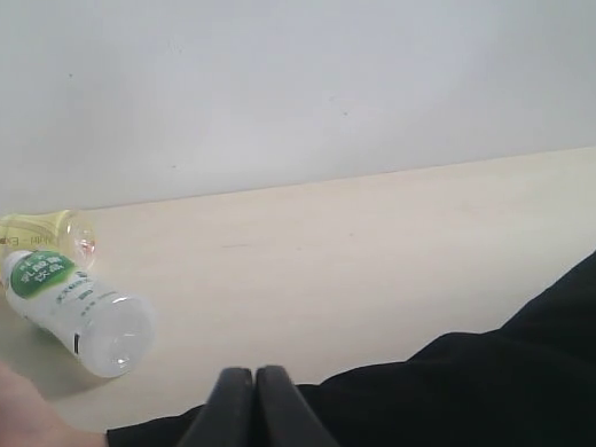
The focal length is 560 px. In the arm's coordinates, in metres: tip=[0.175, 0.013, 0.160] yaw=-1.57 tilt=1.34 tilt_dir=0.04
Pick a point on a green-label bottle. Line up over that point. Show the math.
Green-label bottle: pixel (78, 310)
Spot straight below the gripper: below the picture
Gap right in the picture ≈ -0.136 m
Gap up in the picture ≈ 0.221 m
Picture right, in the arm's axes = (cos(yaw), sin(yaw)) = (cos(-1.57), sin(-1.57)) = (0.001, -1.000)
Picture up, in the arm's axes = (-sin(yaw), cos(yaw)) = (1.000, 0.001)
Move = gap right × picture right + gap up × picture up = -0.136 × (0.001, -1.000) + 0.221 × (1.000, 0.001) = (0.221, 0.136) m
Target = tip + move = (0.175, 0.013) + (0.221, 0.136) = (0.396, 0.149) m
Distance to move = √(0.221² + 0.136²) = 0.259 m
Lined up already (within 0.02 m)? 0.259 ≥ 0.02, so no
